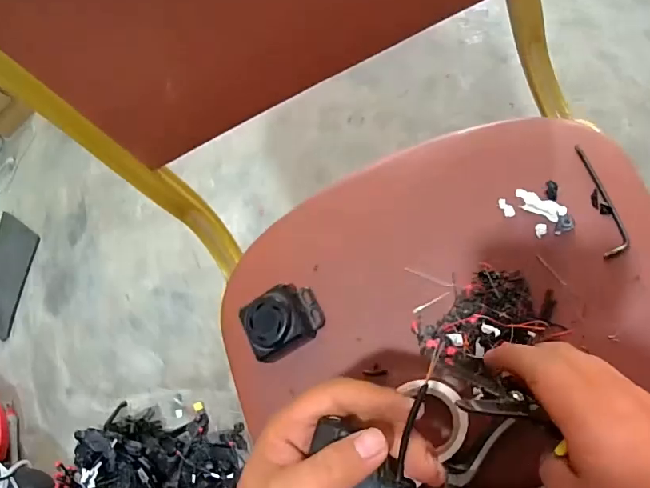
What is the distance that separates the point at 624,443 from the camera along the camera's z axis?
181 mm

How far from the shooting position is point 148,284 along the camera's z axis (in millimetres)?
1013

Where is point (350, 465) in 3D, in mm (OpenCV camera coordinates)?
(10, 102, 212)

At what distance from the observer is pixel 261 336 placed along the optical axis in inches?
15.03

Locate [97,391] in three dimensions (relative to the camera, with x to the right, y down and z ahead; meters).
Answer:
(-0.540, 0.318, 1.019)

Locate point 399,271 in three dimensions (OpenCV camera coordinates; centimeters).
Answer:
(5.9, 2.2, 38.6)

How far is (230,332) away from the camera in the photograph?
43.7 centimetres

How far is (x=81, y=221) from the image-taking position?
3.814ft

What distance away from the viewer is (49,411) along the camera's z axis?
1090mm

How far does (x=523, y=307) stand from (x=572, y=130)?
0.159 meters

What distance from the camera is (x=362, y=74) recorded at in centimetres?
98.5

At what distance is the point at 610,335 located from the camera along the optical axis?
0.311 m

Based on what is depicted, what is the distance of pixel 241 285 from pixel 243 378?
83 millimetres

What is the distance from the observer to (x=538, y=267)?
13.64 inches
